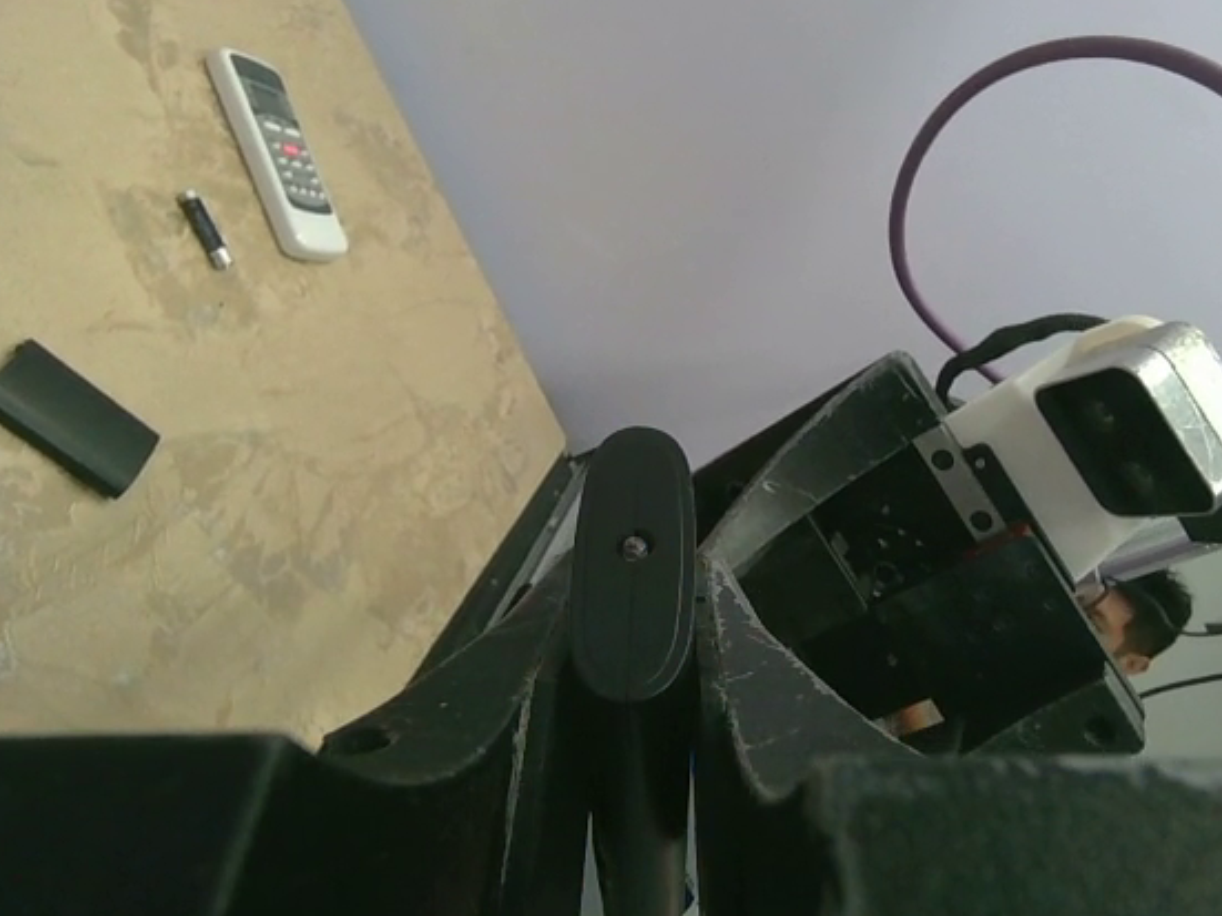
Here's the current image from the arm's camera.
Operator: the small black cover at <41, 400> vs the white grey-buttoned remote, which is further away
Robot: the white grey-buttoned remote
Operator: How long is the white grey-buttoned remote physically? Report lengths in mm. Write numbers in words.
Robot: one hundred thirty-six millimetres
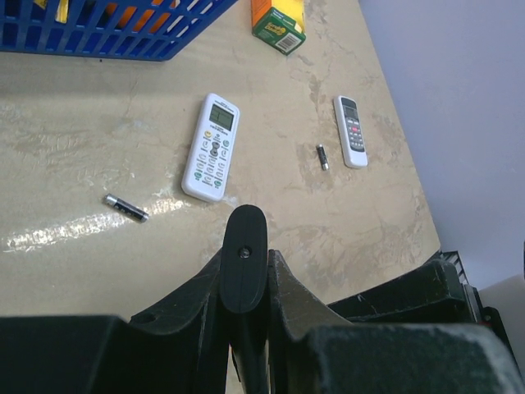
Operator: the battery at <110, 200> vs the remote at <207, 170>, which is further away
Robot: the remote
